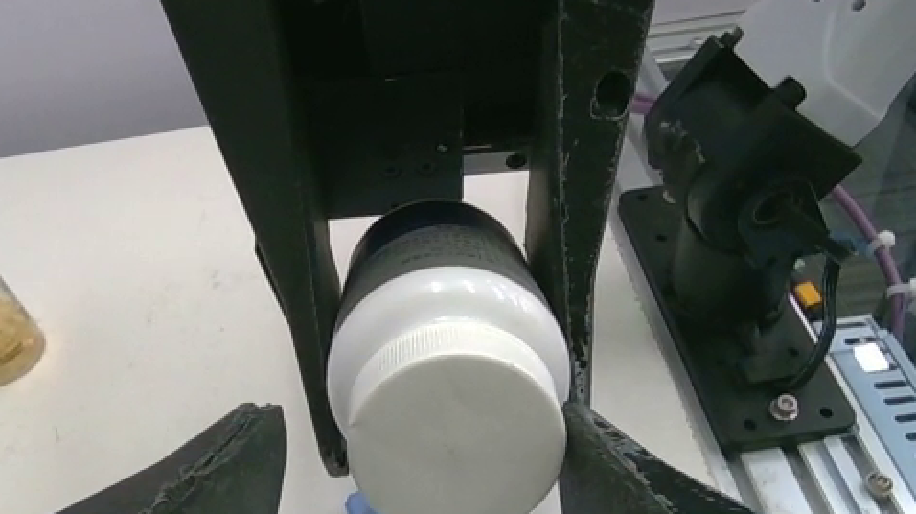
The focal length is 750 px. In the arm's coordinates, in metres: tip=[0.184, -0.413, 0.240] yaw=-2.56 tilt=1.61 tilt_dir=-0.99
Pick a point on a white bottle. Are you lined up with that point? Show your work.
White bottle: pixel (447, 373)
Where the gripper would land if lowered straight down: (417, 422)
Offset right in the picture ≈ 0.009 m
Offset up in the picture ≈ -0.007 m (as if seen from straight overhead; perspective puts the point's pixel above the landing spot)
Picture right, in the arm's axes = (cos(yaw), sin(yaw)) = (cos(-2.56), sin(-2.56)) = (-0.836, -0.549)
Picture up, in the arm's axes = (-sin(yaw), cos(yaw)) = (0.549, -0.836)
Move = offset right × picture right + offset up × picture up = 0.009 × (-0.836, -0.549) + (-0.007) × (0.549, -0.836) = (-0.011, 0.001) m
Goal = tip + move = (0.184, -0.413) + (-0.011, 0.001) = (0.173, -0.412) m
Distance to move = √((-0.011)² + 0.001²) = 0.011 m
Lined up (within 0.02 m)? 0.011 < 0.02, so yes
